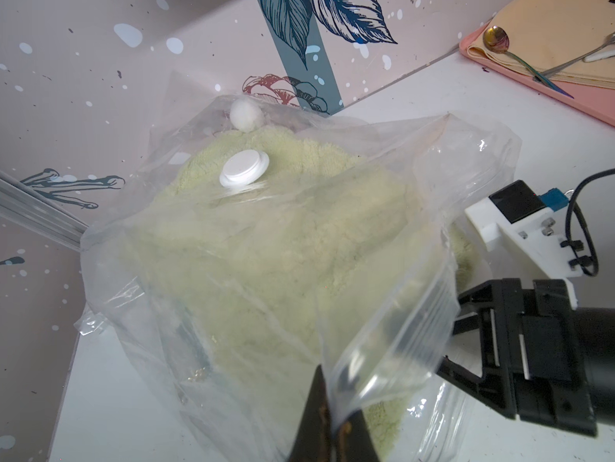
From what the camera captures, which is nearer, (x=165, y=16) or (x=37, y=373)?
(x=165, y=16)

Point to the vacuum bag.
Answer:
(397, 317)

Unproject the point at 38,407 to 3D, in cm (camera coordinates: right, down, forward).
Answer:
(-42.3, 26.2, 45.5)

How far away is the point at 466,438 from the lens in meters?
0.230

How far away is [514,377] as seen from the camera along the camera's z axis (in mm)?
125

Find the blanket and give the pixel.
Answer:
[280,248]

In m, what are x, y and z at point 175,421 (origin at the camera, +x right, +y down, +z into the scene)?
(-0.161, 0.219, 0.339)

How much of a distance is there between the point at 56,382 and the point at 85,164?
36.7 cm

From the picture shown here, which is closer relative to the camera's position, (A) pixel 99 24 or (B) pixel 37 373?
(A) pixel 99 24

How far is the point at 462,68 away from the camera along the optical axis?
1.520 feet

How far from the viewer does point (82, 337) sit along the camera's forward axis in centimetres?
47.1

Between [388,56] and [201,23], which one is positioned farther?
[388,56]

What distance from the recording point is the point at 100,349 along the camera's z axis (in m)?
0.443

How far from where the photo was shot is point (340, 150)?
0.895 feet

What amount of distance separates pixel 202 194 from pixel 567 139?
0.476m

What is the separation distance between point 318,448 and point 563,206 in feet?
0.693

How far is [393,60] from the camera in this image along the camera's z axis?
53.1 cm

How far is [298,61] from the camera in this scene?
49.9 cm

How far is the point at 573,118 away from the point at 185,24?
0.598 meters
